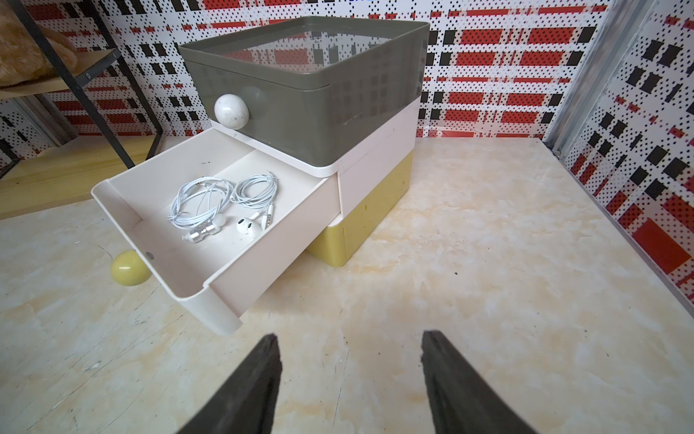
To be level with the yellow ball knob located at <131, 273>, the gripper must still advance 9.6 centimetres.
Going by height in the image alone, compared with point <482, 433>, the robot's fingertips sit higher.
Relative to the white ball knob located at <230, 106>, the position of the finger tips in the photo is lower.
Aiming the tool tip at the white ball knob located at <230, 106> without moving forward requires 10.9 centimetres left and 7.1 centimetres up.
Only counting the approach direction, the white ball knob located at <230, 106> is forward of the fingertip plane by 17.0 centimetres.
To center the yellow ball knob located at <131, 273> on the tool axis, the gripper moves 18.4 centimetres left and 4.4 centimetres down.
